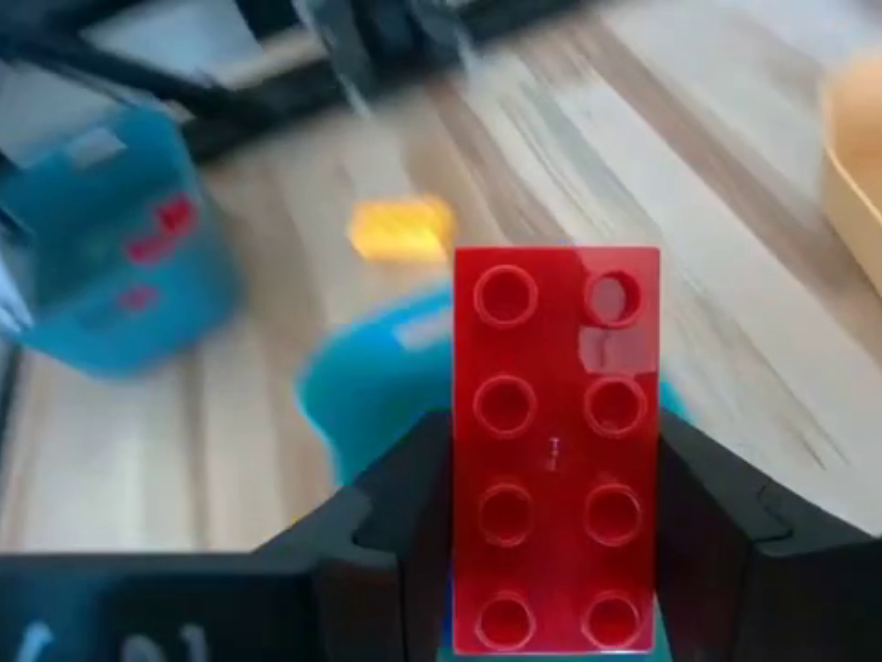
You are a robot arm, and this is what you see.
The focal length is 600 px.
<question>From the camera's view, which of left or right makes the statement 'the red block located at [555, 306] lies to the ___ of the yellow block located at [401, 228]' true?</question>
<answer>Right</answer>
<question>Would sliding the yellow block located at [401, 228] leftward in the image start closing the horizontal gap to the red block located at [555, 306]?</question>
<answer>No</answer>
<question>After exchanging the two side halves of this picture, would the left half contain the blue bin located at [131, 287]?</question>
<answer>No</answer>
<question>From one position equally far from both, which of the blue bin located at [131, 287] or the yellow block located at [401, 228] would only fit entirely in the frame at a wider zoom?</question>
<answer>The blue bin</answer>
